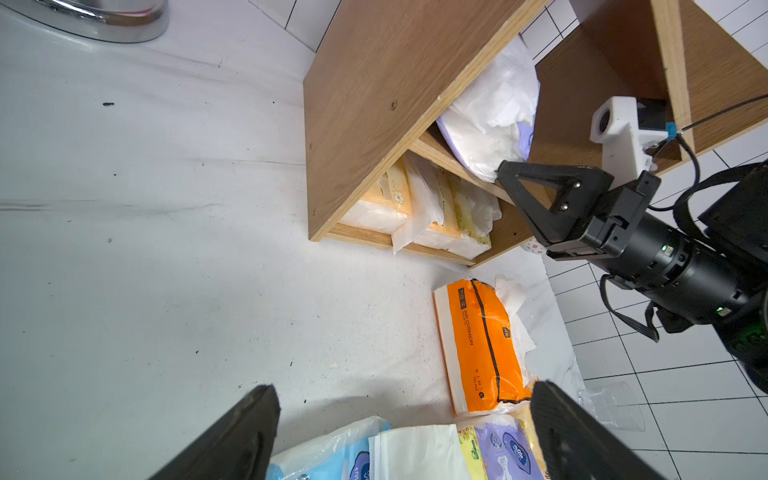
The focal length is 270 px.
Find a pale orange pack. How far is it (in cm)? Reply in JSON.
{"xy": [473, 319], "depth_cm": 34.8}
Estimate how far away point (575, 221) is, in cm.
20.0
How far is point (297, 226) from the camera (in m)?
0.304
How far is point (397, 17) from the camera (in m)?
0.231
